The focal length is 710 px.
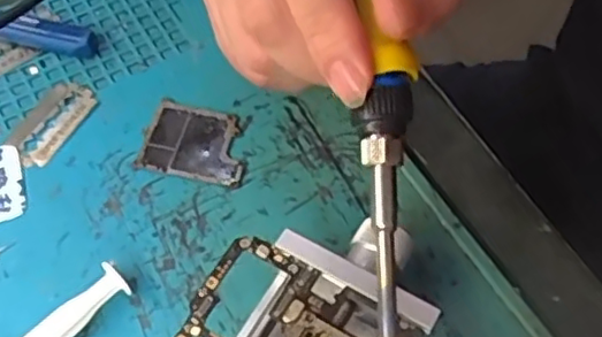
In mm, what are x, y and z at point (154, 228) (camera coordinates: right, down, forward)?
(-56, 23, 272)

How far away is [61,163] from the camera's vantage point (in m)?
0.288

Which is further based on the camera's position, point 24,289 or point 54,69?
point 54,69

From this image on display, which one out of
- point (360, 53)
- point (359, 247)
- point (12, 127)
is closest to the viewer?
point (360, 53)

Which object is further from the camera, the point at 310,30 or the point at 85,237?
the point at 85,237

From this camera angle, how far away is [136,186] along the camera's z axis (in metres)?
0.282

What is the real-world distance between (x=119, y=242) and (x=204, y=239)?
1.27 inches

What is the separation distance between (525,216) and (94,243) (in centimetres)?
16.4

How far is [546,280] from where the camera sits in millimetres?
259

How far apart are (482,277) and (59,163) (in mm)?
171

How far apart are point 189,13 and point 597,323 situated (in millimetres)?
215

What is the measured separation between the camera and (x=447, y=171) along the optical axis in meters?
0.283

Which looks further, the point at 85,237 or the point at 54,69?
the point at 54,69

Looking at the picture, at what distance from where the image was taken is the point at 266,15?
0.701ft

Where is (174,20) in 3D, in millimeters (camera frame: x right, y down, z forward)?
(-58, -68, 328)

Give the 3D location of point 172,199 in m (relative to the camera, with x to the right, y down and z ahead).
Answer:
(-0.050, 0.012, 0.279)

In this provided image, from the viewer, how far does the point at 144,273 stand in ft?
0.863

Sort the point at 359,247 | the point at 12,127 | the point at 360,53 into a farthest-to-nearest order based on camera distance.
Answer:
the point at 12,127, the point at 359,247, the point at 360,53

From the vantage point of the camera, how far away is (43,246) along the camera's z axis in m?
0.269

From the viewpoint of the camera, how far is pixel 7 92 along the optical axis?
30.9 cm

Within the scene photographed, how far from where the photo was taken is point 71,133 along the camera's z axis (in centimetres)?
29.5

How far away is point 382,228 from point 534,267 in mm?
82

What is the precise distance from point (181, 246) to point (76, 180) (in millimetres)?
53
